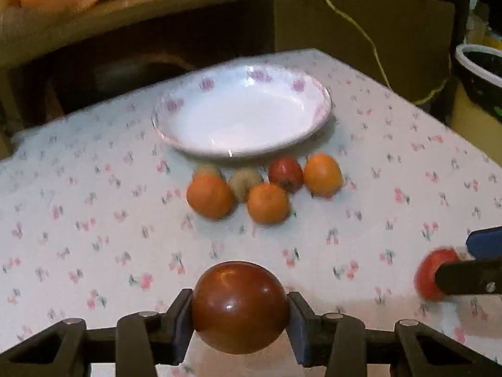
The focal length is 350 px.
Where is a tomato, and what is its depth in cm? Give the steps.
Position in the image: (286, 173)
Endpoints: (271, 164), (303, 181)
Apparent size = sqrt((303 - 271)^2 + (181 - 164)^2) = 36 px
Physical size: about 2.9 cm
Distance = focal length * physical size / apparent size = 350 * 2.9 / 36 = 28.2 cm
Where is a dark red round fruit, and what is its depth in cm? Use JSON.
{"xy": [240, 307], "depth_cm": 12.3}
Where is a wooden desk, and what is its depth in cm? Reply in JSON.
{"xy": [145, 3], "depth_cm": 36.0}
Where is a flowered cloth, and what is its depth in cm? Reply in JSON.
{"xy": [52, 229], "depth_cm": 27.4}
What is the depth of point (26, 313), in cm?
21.4
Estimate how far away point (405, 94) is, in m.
0.602
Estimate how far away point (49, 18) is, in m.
0.319
